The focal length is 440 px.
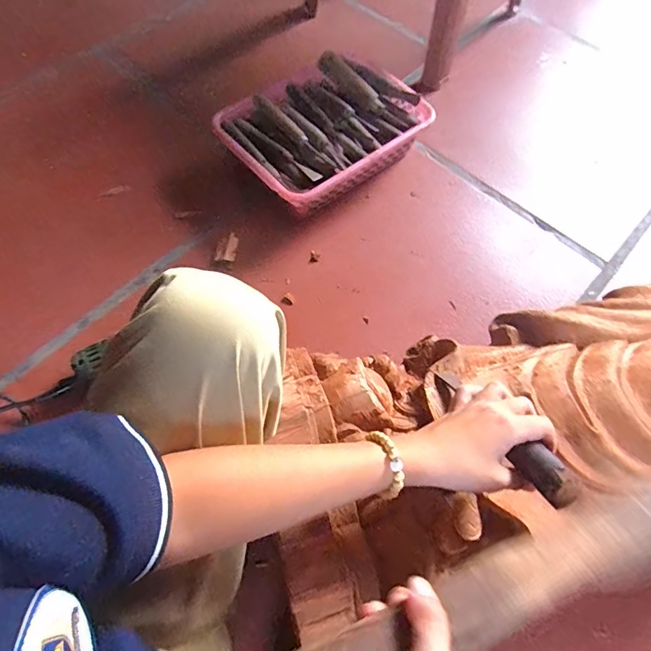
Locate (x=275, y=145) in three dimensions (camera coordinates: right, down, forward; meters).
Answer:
(-0.079, -0.285, 0.700)

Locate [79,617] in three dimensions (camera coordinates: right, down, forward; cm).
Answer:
(-10.9, 12.9, 19.6)

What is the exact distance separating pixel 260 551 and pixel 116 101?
2.823 feet

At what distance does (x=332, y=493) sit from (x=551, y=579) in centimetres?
13.6

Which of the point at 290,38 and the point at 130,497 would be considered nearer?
the point at 130,497

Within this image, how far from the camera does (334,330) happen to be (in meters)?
0.649

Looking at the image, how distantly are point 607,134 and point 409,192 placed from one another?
0.490 metres

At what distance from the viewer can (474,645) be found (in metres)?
0.240

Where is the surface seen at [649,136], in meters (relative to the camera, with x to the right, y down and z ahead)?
(0.682, -0.397, 0.934)

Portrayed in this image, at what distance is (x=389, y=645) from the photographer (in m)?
0.234

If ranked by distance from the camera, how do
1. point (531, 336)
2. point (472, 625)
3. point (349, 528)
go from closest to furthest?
1. point (472, 625)
2. point (349, 528)
3. point (531, 336)

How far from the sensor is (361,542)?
0.344 meters

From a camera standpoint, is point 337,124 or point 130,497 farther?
point 337,124

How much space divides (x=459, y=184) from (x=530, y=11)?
634 mm

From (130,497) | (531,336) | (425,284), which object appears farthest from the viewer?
(425,284)

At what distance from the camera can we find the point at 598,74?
1009mm

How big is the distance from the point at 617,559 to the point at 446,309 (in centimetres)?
44.5

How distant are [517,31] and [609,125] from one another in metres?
0.312

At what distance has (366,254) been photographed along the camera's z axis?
711mm

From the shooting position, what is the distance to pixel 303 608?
30.7 cm

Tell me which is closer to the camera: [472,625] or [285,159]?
[472,625]

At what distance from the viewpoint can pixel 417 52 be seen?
1000 millimetres

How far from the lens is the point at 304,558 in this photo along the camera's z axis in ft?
1.058
